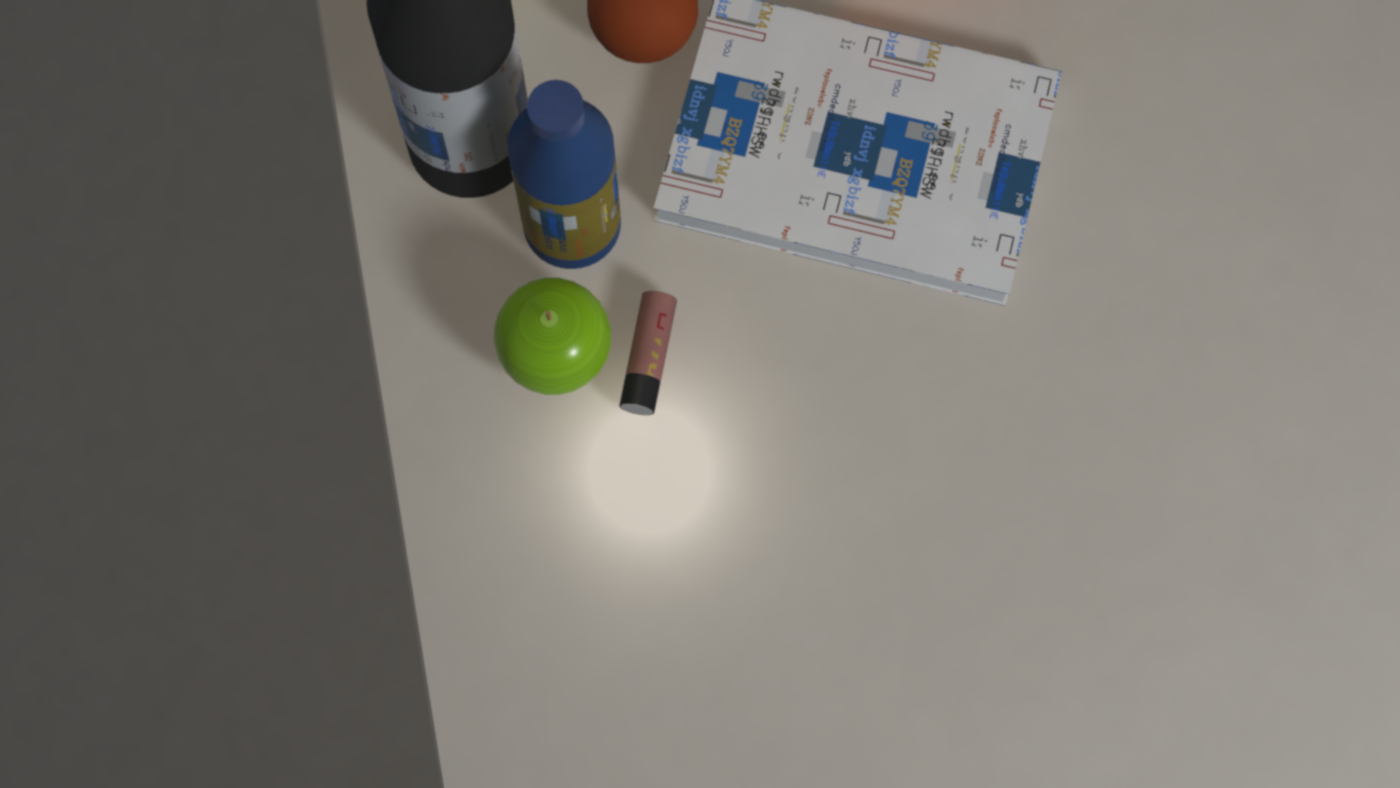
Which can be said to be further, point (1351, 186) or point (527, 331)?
point (1351, 186)

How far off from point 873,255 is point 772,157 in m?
0.085

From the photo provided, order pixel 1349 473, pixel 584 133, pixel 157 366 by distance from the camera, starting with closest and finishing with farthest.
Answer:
1. pixel 584 133
2. pixel 1349 473
3. pixel 157 366

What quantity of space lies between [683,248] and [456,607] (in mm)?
252

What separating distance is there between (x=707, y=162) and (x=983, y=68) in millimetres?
176

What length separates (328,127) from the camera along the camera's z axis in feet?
7.731

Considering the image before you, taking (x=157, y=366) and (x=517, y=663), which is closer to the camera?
(x=517, y=663)

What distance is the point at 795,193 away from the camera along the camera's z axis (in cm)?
142.7

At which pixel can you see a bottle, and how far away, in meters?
(565, 177), 1.314 meters

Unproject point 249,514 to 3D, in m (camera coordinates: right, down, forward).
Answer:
(-0.416, 0.111, 2.241)

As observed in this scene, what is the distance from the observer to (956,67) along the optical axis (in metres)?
1.451

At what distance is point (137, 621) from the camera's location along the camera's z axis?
87.07 inches

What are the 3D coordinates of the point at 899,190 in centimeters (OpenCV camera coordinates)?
(11.7, -12.0, 142.8)

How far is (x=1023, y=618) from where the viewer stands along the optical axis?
1.372 meters

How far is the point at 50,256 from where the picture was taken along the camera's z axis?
231.7 cm

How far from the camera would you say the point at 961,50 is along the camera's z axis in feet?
4.771

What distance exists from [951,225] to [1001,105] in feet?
0.272

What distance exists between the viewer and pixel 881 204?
4.675ft
